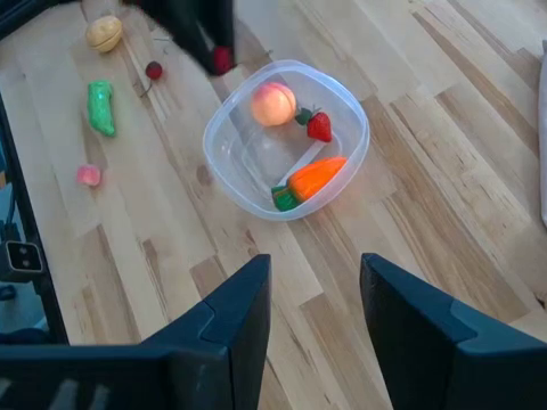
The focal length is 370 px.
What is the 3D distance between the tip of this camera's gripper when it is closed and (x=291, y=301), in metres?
0.314

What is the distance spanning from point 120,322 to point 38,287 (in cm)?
13.5

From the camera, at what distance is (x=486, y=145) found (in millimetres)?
401

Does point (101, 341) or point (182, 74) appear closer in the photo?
point (101, 341)

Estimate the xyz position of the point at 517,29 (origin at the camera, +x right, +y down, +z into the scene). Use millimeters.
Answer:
(291, -209, 427)

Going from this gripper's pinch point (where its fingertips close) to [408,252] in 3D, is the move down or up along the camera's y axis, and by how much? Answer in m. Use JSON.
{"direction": "down", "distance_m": 0.032}

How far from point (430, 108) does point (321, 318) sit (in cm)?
27.2

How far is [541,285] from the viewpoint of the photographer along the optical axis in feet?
1.153

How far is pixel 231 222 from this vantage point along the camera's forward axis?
1.486 feet

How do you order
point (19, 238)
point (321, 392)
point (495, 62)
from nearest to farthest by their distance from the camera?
1. point (321, 392)
2. point (495, 62)
3. point (19, 238)

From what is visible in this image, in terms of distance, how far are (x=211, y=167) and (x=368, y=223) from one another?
0.684 feet

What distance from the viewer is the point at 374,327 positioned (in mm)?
93

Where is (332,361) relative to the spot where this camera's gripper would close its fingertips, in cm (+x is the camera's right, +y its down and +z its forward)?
(4.8, 14.5, 27.4)

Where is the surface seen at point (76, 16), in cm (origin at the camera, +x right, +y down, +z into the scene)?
(-32.4, -31.2, 61.5)

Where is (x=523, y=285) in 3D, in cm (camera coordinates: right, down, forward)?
(24.9, 8.0, 35.6)

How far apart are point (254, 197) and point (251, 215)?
0.023m

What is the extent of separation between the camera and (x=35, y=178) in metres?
0.550

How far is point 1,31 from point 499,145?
79.5 centimetres

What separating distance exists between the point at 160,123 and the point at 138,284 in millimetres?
219

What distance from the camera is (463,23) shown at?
44.6 cm

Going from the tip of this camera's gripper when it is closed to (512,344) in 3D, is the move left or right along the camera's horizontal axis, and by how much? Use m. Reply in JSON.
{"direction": "right", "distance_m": 0.023}

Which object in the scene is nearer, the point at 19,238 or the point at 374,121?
the point at 374,121

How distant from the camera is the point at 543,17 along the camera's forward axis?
1.388ft

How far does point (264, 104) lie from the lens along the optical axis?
0.436m

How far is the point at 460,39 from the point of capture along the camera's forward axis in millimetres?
441

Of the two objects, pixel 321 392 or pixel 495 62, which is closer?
pixel 321 392

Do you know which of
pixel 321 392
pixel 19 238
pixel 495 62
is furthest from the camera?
pixel 19 238
